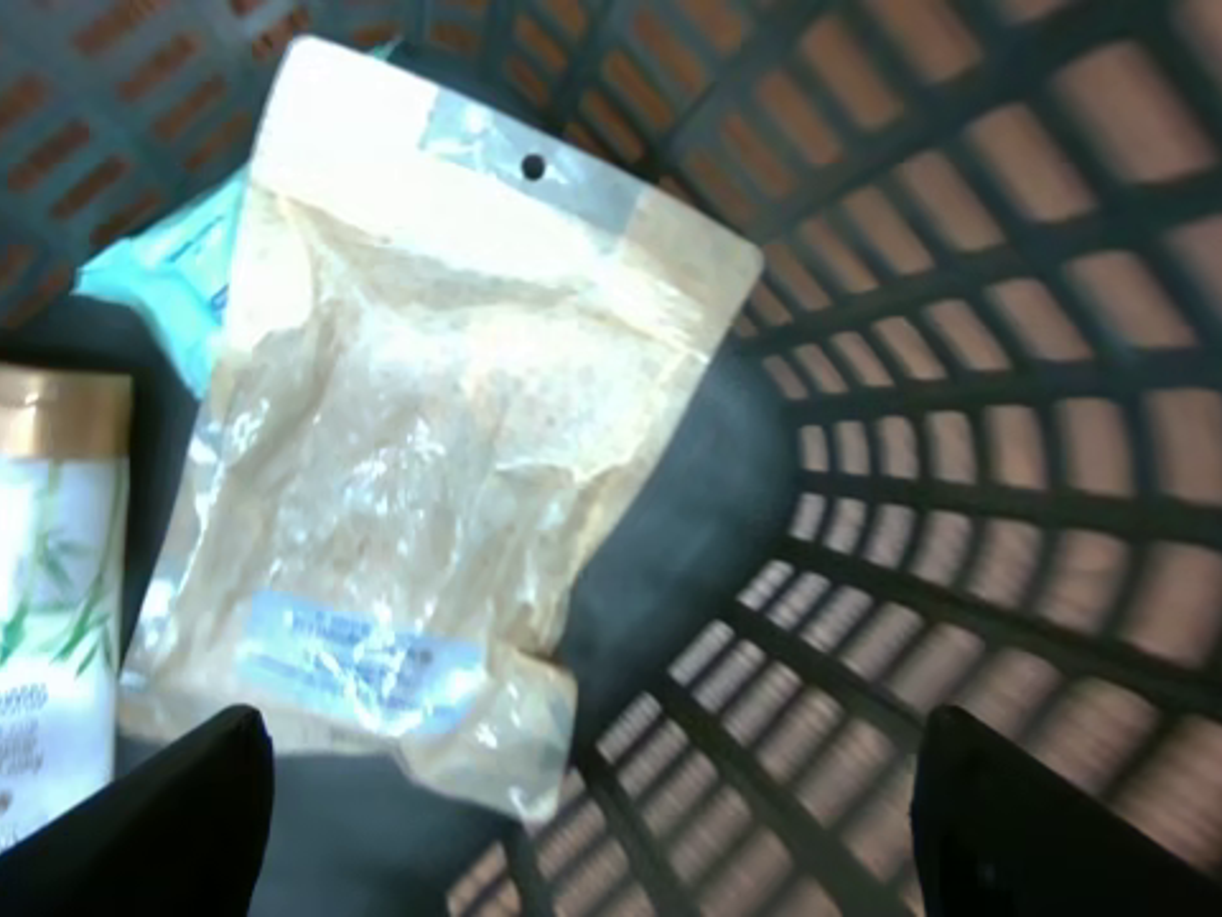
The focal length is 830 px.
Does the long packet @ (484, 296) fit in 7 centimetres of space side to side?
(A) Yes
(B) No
B
